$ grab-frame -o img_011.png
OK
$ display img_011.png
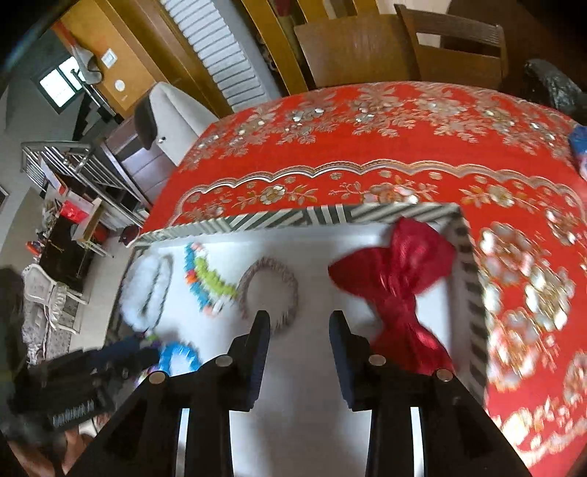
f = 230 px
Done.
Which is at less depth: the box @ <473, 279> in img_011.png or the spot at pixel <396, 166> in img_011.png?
The box @ <473, 279> in img_011.png
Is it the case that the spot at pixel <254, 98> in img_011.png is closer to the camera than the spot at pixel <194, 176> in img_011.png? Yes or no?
No
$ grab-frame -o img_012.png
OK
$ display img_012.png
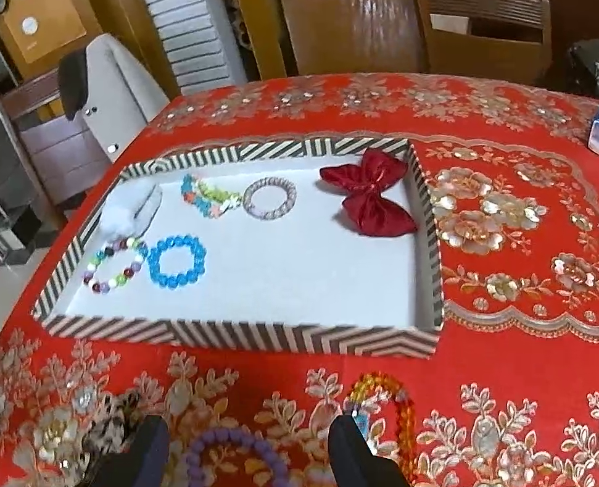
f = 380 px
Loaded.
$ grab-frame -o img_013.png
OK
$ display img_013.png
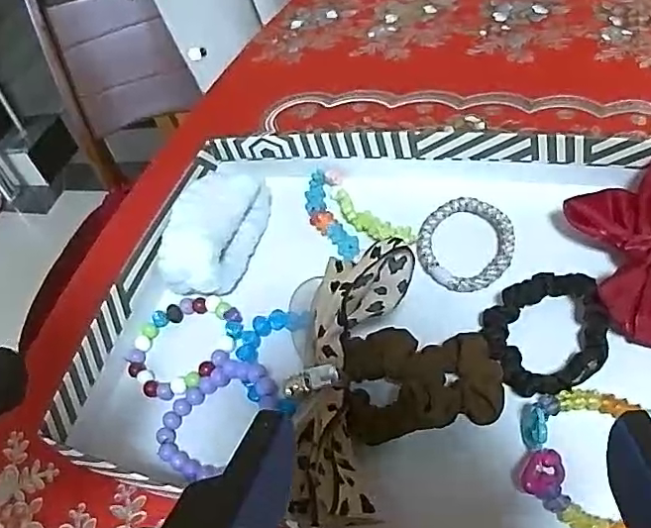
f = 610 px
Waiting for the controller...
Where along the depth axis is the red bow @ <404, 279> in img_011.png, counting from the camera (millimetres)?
About 126 millimeters
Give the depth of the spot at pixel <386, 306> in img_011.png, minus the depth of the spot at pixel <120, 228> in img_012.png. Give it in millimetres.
-229 millimeters
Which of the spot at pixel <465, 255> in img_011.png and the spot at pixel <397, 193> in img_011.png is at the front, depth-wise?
The spot at pixel <465, 255> in img_011.png
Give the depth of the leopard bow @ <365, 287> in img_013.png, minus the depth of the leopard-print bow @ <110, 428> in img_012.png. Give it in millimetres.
74 millimeters
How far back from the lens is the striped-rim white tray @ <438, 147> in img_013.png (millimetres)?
About 346 millimeters
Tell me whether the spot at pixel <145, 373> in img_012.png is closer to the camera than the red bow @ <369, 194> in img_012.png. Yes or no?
Yes
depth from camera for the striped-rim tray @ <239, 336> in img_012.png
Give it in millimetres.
About 241 millimeters
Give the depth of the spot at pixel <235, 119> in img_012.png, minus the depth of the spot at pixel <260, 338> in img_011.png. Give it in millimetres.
458 millimeters
